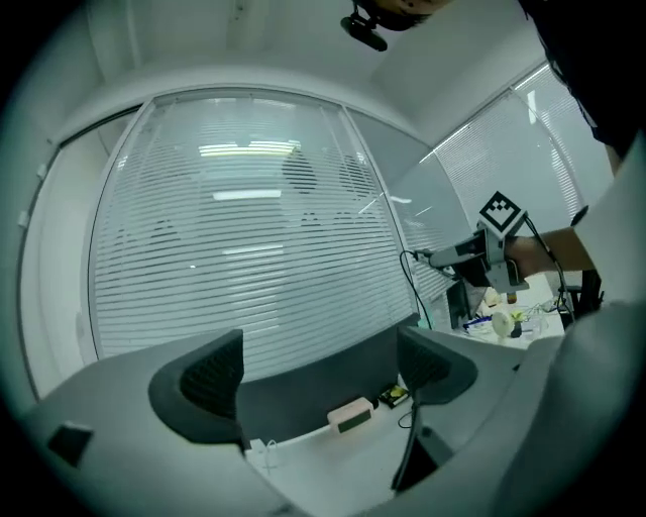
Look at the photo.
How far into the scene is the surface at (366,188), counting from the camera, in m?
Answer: 0.745 metres.
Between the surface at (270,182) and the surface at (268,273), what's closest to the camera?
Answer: The surface at (268,273).
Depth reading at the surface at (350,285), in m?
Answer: 0.573 metres.
